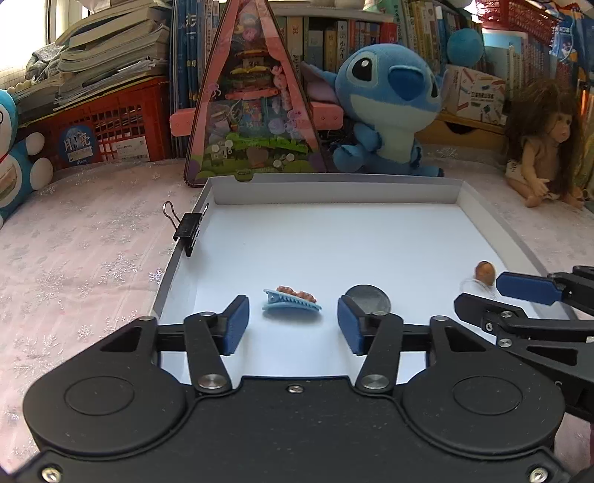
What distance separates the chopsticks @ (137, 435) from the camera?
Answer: I'd need a view that shows the chopsticks, and this one doesn't.
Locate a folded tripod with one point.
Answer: I can't find the folded tripod in this picture.
Point to a red plastic crate.
Answer: (108, 130)
does the camera sit more than 30 centimeters from the point at (496, 155)
Answer: Yes
